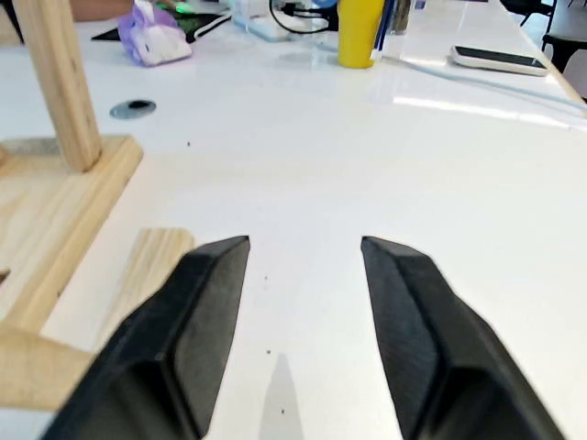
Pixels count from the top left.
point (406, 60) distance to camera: 0.52 m
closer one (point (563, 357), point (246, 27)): point (563, 357)
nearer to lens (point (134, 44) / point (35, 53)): point (35, 53)
